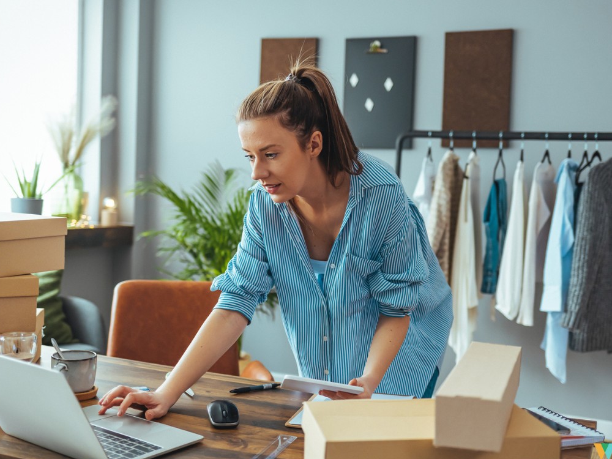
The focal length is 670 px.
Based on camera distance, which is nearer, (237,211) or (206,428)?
(206,428)

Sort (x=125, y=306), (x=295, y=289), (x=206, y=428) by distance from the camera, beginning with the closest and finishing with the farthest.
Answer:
1. (x=206, y=428)
2. (x=295, y=289)
3. (x=125, y=306)

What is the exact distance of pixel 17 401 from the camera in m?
1.10

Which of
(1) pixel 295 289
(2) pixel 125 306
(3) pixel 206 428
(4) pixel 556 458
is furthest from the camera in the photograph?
(2) pixel 125 306

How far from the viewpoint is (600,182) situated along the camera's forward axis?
116 inches

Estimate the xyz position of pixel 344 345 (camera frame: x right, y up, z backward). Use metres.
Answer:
(0.10, -0.30, -1.72)

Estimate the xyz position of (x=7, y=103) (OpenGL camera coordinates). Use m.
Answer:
(-1.59, 0.67, -3.55)

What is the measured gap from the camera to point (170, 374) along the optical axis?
1.42 m

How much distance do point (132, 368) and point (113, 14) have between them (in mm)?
3049

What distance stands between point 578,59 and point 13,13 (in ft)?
9.72

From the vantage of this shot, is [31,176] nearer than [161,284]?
No

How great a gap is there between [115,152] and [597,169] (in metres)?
2.77

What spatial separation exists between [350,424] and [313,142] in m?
0.79

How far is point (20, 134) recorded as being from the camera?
3.65 meters

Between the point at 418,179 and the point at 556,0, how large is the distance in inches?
44.7

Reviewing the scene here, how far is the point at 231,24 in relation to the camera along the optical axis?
4.08 metres

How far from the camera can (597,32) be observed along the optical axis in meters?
3.38

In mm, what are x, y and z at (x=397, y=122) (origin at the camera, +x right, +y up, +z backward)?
(509, 595, -3750)

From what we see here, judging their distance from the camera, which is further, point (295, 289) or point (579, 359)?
point (579, 359)

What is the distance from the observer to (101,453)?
3.39ft

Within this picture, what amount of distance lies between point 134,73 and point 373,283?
9.80 ft

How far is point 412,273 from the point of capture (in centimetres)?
162

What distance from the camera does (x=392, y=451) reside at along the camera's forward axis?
888 millimetres
